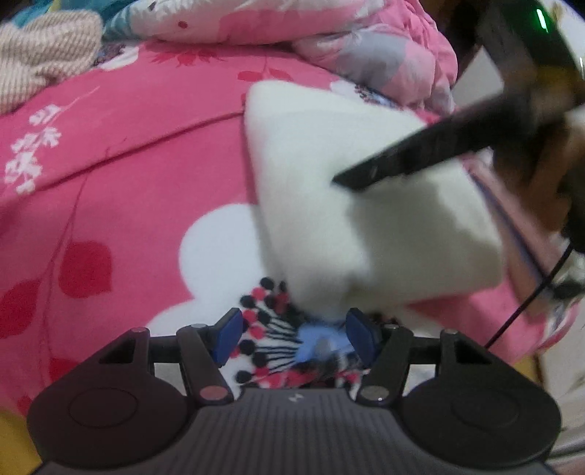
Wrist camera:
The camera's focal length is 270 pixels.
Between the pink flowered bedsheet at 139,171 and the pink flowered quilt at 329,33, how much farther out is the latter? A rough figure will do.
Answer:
23 centimeters
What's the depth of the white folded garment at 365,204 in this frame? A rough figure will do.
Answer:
18 centimeters
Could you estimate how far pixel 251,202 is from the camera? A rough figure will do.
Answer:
22 centimeters
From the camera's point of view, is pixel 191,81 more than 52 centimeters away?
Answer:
Nope
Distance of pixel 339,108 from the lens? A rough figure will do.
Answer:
27 centimeters
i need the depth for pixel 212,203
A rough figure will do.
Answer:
21 centimeters
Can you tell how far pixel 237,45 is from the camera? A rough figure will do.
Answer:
43 centimeters
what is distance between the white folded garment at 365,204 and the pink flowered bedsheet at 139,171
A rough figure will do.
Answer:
19 centimeters
